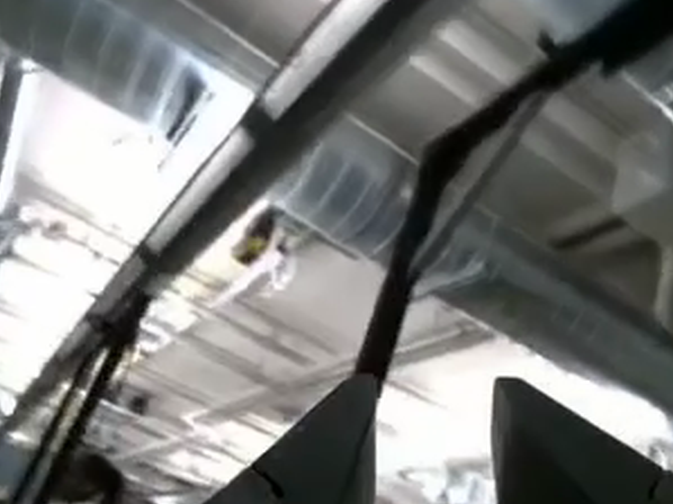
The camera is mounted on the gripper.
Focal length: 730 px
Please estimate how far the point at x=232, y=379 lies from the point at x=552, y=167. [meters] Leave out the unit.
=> 3.11
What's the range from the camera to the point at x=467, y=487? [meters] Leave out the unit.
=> 4.99
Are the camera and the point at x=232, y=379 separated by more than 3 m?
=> yes
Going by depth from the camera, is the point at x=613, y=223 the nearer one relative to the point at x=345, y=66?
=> no
